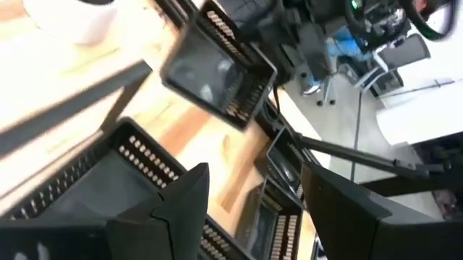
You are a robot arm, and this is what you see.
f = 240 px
L/R of the black basket at pixel <270, 220> w.r.t. gripper: Right
forward reach from the jaw tips to the black basket at pixel <270, 220>: 280 millimeters
